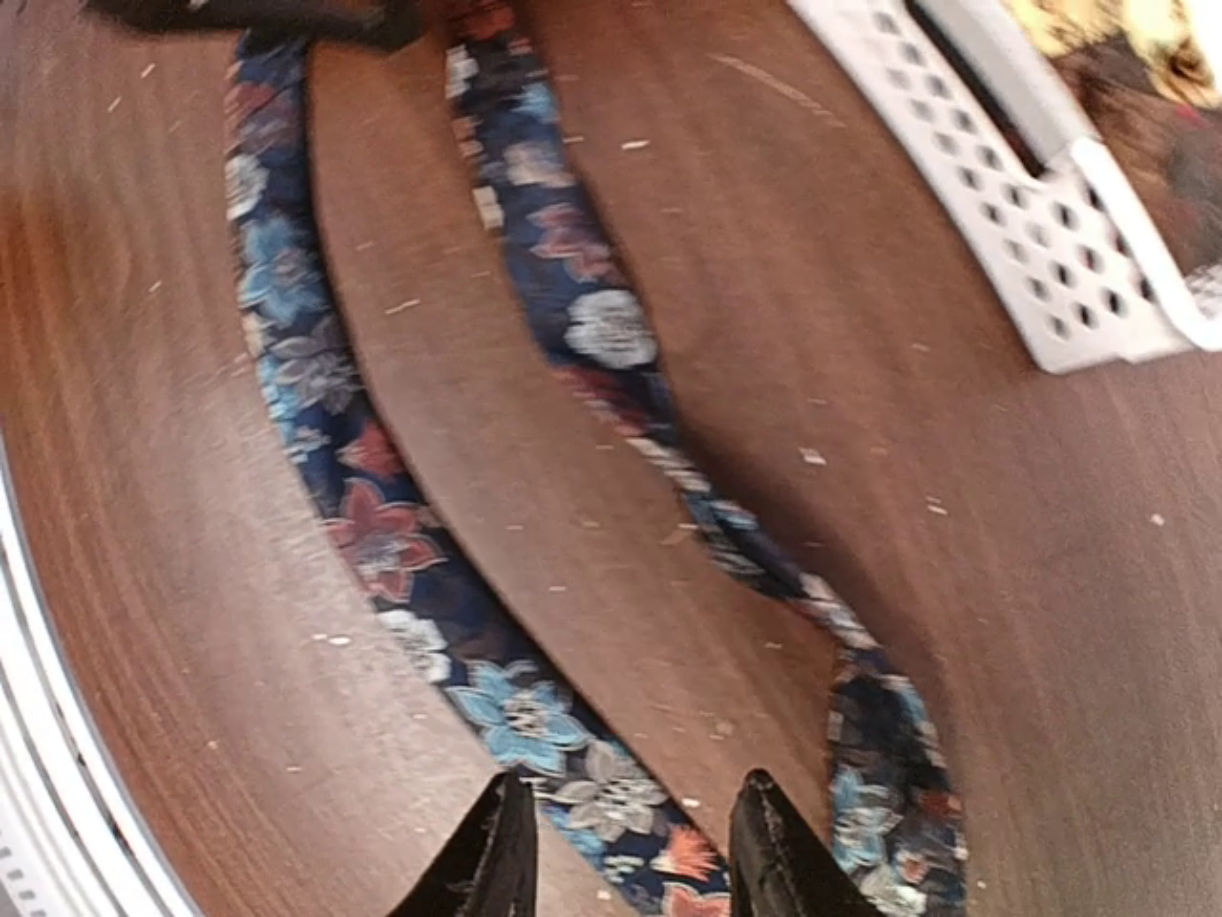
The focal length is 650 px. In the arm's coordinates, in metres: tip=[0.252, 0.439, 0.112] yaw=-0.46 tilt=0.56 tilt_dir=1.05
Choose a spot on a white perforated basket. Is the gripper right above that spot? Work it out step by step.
White perforated basket: pixel (1093, 287)
Spot straight below the gripper: (619, 681)
Offset right in the image ~ 0.145 m
Offset up in the image ~ 0.111 m
Image right, in the arm's axes = (cos(yaw), sin(yaw)) = (cos(-0.46), sin(-0.46)) = (0.896, -0.444)
Image up, in the arm's axes = (-sin(yaw), cos(yaw)) = (0.444, 0.896)
Move = offset right * image right + offset up * image up = 0.145 * (0.896, -0.444) + 0.111 * (0.444, 0.896) = (0.179, 0.035) m
Target = tip + move = (0.252, 0.439) + (0.179, 0.035) = (0.431, 0.474) m
Distance to move = sqrt(0.179**2 + 0.035**2) = 0.182 m
Lined up (within 0.02 m)? 0.182 >= 0.02, so no
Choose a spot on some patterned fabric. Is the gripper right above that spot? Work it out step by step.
Patterned fabric: pixel (898, 831)
Spot straight below the gripper: (619, 681)
Offset right in the image ~ 0.094 m
Offset up in the image ~ -0.061 m
Image right, in the arm's axes = (cos(yaw), sin(yaw)) = (cos(-0.46), sin(-0.46)) = (0.896, -0.444)
Image up, in the arm's axes = (-sin(yaw), cos(yaw)) = (0.444, 0.896)
Move = offset right * image right + offset up * image up = 0.094 * (0.896, -0.444) + (-0.061) * (0.444, 0.896) = (0.057, -0.096) m
Target = tip + move = (0.252, 0.439) + (0.057, -0.096) = (0.309, 0.343) m
Distance to move = sqrt(0.057**2 + (-0.096)**2) = 0.112 m
Lined up (within 0.02 m)? 0.112 >= 0.02, so no
